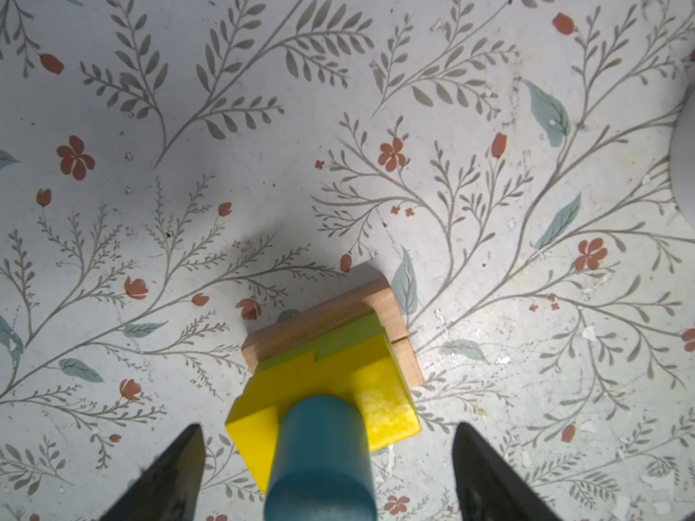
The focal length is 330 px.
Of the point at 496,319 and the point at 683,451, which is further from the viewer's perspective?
the point at 683,451

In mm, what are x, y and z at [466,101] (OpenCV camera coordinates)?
(51, -65, 147)

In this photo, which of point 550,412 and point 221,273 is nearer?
point 221,273

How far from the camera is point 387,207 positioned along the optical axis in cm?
15.6

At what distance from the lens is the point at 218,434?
0.588 ft

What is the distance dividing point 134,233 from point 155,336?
0.049 meters

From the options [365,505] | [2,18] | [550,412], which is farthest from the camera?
[550,412]

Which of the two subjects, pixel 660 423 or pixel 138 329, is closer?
pixel 138 329

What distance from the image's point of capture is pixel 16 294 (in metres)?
0.154

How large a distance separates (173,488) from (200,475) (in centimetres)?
1.9

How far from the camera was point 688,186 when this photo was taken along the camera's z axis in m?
0.154

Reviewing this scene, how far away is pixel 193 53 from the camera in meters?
0.135

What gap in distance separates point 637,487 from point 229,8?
0.315 m

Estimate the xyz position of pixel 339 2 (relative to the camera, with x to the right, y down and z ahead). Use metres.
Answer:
(-0.004, -0.099, 0.135)

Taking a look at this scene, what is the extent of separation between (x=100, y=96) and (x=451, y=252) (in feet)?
0.561

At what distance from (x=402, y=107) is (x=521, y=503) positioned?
0.133 m

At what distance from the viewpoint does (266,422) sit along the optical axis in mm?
110

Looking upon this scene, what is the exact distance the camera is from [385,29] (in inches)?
5.45

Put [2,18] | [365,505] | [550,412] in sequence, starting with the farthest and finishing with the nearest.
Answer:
[550,412]
[2,18]
[365,505]

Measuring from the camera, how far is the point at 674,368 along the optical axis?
18.6cm

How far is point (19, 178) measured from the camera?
0.142m

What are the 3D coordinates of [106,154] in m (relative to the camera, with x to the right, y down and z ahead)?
(-0.109, -0.045, 0.142)

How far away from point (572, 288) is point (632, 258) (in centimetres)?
3.0
